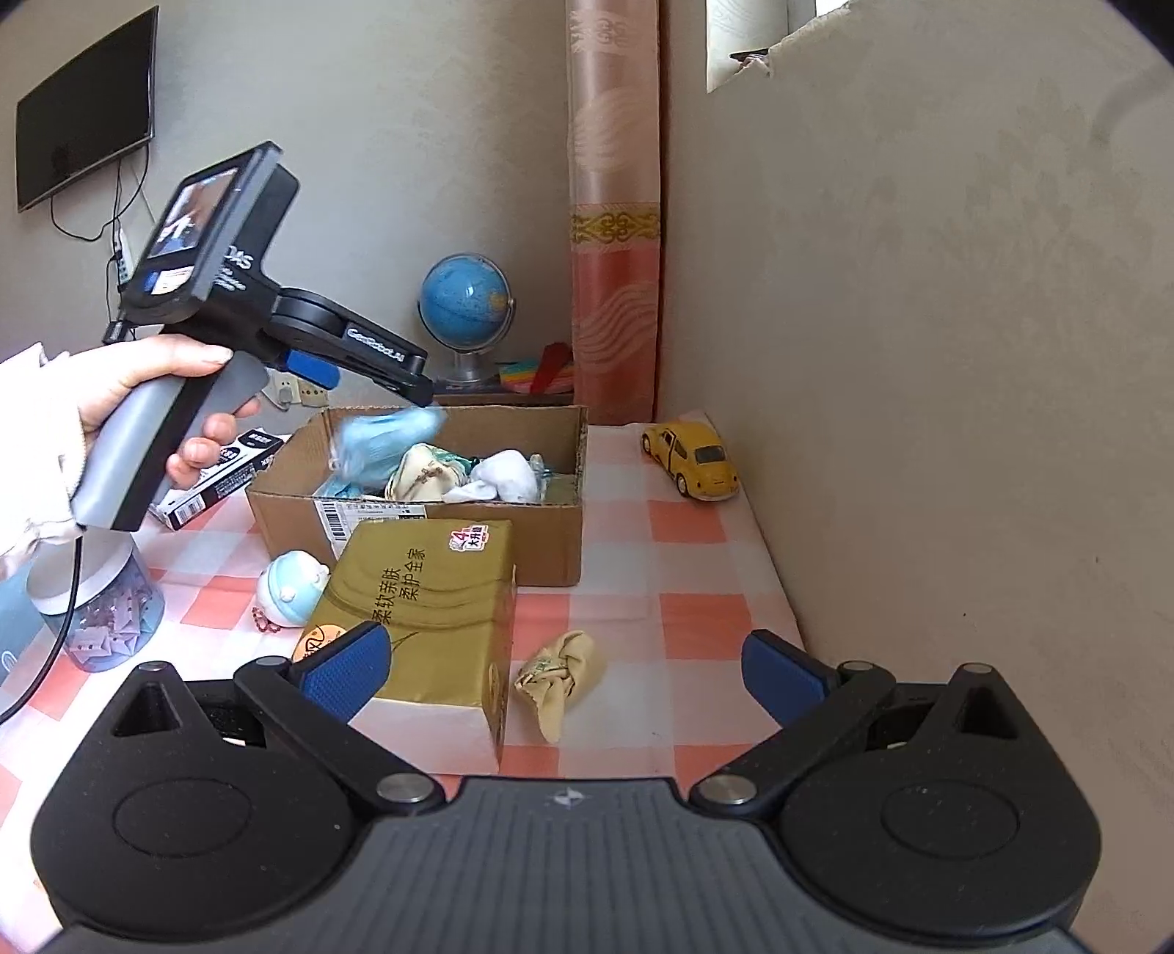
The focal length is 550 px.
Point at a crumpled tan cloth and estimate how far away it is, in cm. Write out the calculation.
Position in the image: (558, 679)
Endpoints: (524, 663), (576, 693)
Size in pixels = sqrt((576 - 524)**2 + (693 - 663)**2) = 60 px
Real size ~ 3.0 cm
Distance from the camera = focal length * real size / size in pixels = 550 * 3.0 / 60 = 27.5 cm
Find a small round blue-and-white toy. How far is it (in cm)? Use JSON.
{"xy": [290, 588], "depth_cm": 29.0}
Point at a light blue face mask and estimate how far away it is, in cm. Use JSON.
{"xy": [389, 434], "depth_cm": 36.6}
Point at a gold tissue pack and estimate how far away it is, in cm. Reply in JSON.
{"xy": [426, 602], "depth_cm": 25.0}
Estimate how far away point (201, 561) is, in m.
0.37
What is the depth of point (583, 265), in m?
0.82
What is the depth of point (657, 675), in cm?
28.4
